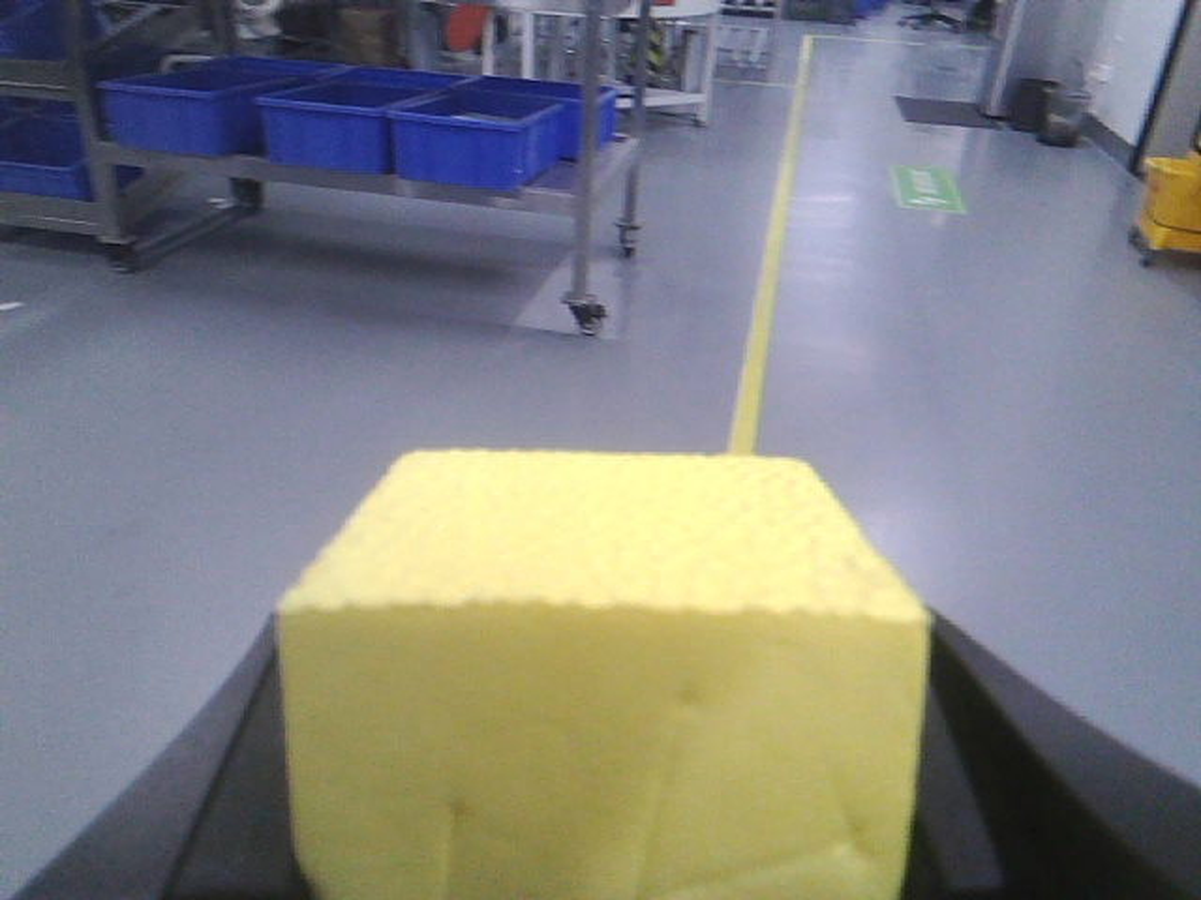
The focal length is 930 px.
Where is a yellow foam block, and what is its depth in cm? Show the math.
Location: (605, 713)
Edges: (282, 675), (926, 675)
Size in the image = 926 - 282 = 644 px
Actual size ~ 5.3 cm
Depth = focal length * actual size / size in the image = 930 * 5.3 / 644 = 7.7 cm
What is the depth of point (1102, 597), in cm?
166.1
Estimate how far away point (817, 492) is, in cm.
9.7
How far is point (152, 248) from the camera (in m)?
2.888
